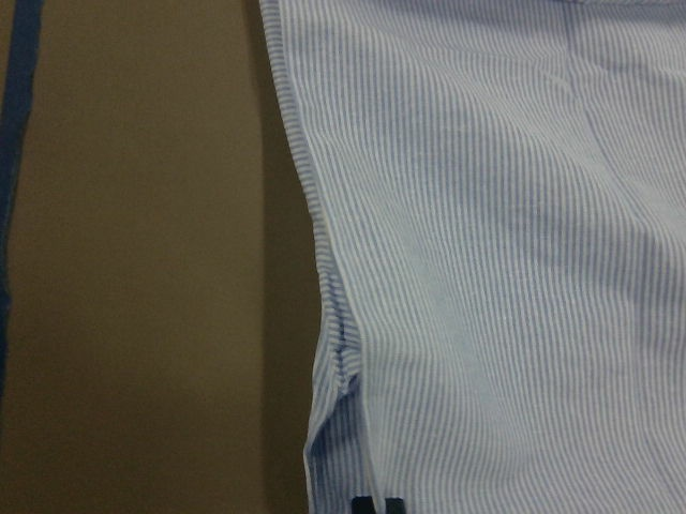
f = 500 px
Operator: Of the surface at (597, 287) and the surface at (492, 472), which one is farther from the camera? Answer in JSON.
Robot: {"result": "surface at (597, 287)"}
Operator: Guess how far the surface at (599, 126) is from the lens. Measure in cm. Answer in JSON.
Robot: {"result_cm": 22.0}
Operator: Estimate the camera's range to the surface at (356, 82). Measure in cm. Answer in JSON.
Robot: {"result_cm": 19.5}
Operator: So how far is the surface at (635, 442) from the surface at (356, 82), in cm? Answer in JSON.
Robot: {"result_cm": 17.8}
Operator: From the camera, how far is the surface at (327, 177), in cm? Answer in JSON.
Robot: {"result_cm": 18.2}
